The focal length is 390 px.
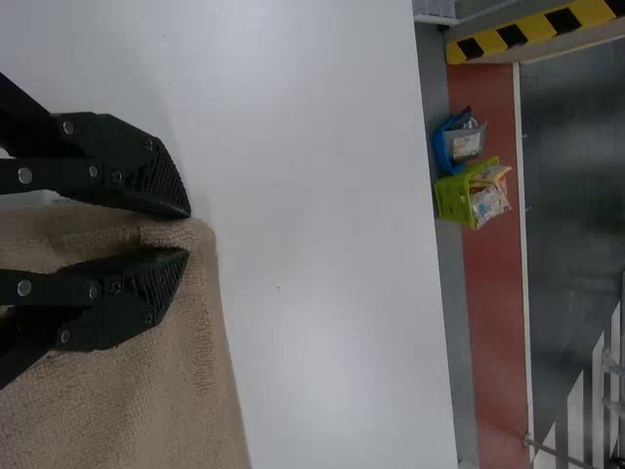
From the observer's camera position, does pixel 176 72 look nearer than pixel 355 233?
Yes

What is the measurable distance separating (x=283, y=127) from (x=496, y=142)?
242.5 centimetres

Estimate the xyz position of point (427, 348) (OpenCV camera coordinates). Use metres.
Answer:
(0.113, 0.115, 0.374)

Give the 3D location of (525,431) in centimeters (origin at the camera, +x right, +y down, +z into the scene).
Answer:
(168.4, 158.0, 298.6)

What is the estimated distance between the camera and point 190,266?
0.204 metres

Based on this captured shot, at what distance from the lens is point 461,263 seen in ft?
6.930

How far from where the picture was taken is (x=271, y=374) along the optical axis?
9.88 inches

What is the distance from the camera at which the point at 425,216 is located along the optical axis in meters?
0.356

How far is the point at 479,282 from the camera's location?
2.287m

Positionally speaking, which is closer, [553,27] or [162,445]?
[162,445]

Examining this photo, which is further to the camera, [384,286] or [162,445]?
[384,286]

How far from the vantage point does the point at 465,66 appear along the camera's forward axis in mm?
2014

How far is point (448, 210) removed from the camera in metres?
1.849

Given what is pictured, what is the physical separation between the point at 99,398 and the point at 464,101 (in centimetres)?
220.1

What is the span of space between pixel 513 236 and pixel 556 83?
1.391 metres

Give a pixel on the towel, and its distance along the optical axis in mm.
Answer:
(127,391), 187 mm

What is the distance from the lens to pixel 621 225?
5.049 meters

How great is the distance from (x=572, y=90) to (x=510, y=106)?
4.535 ft
